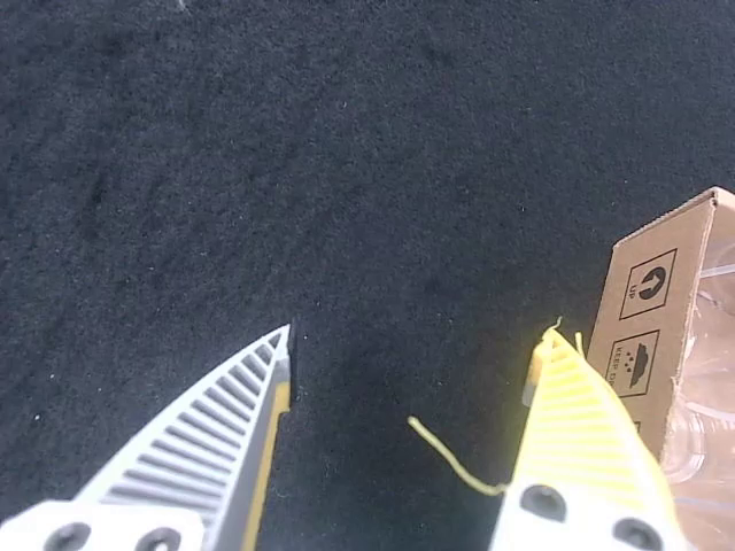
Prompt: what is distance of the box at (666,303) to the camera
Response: 17.6 centimetres

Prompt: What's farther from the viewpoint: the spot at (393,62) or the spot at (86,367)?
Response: the spot at (393,62)

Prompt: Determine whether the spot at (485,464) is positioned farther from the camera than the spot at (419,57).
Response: no

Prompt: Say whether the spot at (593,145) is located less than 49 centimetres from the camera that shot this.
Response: yes

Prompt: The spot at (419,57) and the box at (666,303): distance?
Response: 14.3 centimetres

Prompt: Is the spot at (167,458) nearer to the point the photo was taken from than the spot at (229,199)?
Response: yes

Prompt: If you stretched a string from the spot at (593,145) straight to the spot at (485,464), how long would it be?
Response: 14.9 centimetres

